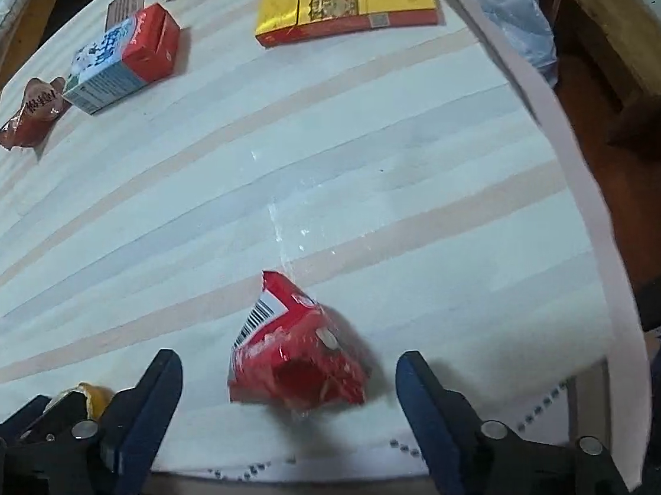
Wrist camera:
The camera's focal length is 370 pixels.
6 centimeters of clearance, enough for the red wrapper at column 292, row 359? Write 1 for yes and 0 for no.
1
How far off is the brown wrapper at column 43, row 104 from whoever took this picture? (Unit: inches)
around 9.7 inches
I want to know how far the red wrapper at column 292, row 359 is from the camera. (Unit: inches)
around 4.9 inches
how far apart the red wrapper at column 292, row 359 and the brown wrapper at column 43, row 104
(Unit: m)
around 0.304 meters
